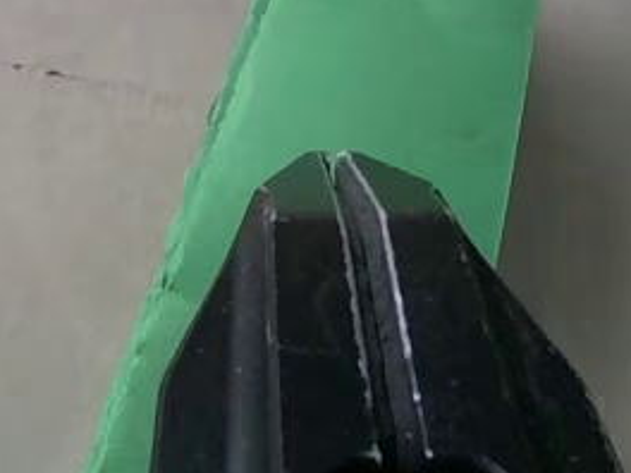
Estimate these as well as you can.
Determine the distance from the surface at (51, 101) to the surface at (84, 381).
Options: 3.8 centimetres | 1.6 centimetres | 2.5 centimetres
3.8 centimetres

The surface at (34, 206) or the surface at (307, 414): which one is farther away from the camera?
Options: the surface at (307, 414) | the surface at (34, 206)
the surface at (34, 206)

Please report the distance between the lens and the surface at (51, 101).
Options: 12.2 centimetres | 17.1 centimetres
12.2 centimetres

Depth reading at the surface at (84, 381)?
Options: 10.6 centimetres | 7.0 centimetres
10.6 centimetres

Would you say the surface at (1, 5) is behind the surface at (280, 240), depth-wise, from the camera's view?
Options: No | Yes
Yes

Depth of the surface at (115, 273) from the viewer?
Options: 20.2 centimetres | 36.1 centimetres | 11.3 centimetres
11.3 centimetres

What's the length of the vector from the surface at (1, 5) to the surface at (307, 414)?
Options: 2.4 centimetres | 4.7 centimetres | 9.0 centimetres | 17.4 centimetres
9.0 centimetres

